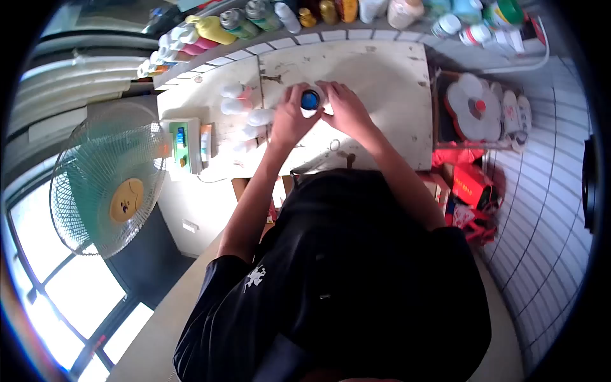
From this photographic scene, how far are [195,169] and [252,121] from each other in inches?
13.26

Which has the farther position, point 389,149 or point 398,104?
point 398,104

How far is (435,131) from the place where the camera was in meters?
0.580

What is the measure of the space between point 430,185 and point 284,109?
106.8 centimetres

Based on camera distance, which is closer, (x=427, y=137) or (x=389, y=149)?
(x=389, y=149)

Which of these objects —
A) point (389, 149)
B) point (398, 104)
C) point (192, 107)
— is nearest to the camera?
point (389, 149)

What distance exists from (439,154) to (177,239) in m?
2.672

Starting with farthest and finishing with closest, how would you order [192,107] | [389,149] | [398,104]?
[192,107] → [398,104] → [389,149]

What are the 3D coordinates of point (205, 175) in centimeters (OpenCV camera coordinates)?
(-54.6, -4.7, 103.3)

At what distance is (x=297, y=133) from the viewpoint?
1.264ft

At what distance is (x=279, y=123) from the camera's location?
14.83 inches

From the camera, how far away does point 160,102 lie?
0.602 m

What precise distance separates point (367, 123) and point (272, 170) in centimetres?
21.2

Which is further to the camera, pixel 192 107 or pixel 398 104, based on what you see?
pixel 192 107

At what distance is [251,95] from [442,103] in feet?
2.195

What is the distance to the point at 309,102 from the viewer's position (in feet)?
1.231

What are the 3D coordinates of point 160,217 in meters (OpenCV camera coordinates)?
(-1.634, 0.394, 1.842)

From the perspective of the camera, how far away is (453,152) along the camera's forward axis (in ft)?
3.139

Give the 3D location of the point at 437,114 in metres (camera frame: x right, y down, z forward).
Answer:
(0.497, -0.253, 0.550)

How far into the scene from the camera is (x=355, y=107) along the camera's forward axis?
373 mm

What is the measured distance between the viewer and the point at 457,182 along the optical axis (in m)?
0.906

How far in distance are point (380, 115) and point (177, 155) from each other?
680mm

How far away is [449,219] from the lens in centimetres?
111.5
